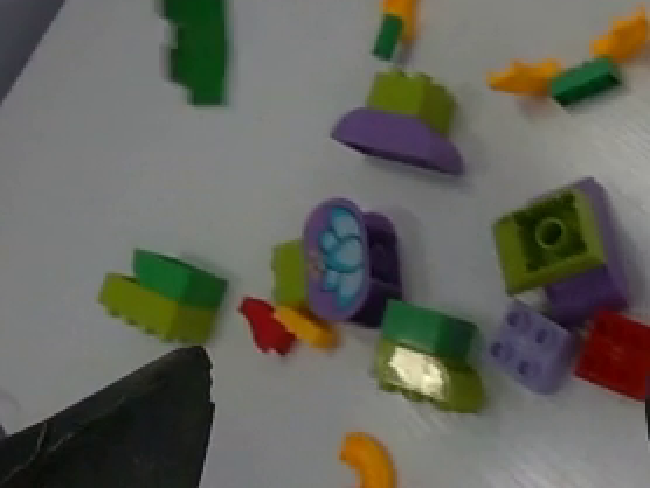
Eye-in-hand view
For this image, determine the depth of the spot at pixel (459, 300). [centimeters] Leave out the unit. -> 44.9
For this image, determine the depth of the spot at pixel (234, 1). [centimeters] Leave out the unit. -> 59.0
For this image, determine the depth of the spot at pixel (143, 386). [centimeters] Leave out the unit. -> 12.8
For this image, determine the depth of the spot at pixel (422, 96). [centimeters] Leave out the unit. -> 45.2
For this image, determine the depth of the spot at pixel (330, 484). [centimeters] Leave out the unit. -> 47.1
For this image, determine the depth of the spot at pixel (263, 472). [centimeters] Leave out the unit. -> 49.8
